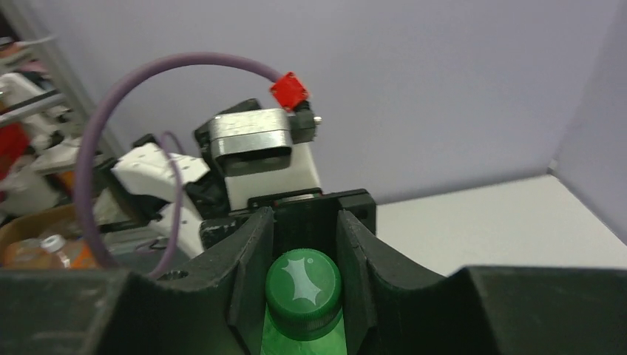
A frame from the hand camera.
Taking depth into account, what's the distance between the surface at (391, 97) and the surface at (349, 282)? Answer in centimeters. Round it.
Approx. 62 cm.
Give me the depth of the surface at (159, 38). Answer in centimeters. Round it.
Approx. 56 cm.
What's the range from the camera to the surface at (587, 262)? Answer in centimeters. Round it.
Approx. 66 cm.
